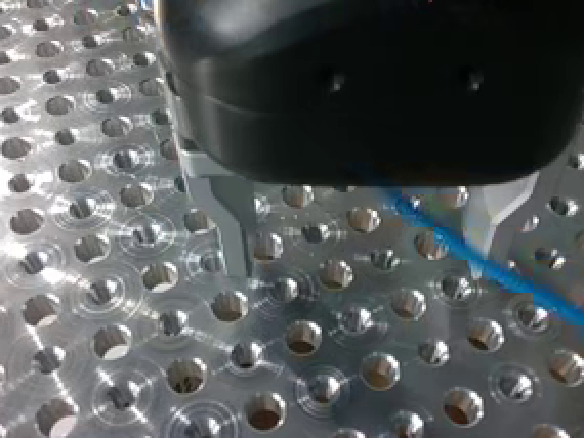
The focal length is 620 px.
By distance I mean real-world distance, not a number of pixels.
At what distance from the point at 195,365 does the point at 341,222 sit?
0.06 metres

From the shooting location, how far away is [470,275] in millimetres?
162

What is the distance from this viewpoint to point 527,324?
0.509ft

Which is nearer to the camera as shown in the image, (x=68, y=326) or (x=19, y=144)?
(x=68, y=326)

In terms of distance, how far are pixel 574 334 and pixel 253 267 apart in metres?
0.08

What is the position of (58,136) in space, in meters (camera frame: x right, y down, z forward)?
(-0.069, -0.025, 0.190)

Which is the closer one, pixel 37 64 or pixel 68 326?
pixel 68 326

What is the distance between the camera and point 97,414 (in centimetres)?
13.8

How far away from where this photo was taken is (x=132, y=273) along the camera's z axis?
0.526 ft

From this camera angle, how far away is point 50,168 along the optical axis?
181 mm

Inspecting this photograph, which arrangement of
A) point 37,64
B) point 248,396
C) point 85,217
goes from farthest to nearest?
1. point 37,64
2. point 85,217
3. point 248,396

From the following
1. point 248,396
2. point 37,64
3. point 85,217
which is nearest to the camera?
point 248,396

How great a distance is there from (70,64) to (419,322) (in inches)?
5.51

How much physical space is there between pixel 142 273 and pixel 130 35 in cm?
9.9

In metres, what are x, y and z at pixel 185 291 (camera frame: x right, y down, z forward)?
(-0.027, 0.018, 0.157)

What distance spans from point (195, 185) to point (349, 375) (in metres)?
0.06

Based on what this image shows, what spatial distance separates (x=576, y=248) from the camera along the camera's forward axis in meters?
0.17

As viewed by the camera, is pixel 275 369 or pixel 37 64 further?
pixel 37 64

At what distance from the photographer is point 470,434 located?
0.14 m

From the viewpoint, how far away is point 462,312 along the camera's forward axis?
0.15 metres

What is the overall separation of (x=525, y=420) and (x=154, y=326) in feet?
0.29

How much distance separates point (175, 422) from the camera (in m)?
0.14

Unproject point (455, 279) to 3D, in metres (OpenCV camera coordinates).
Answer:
(0.043, 0.016, 0.161)
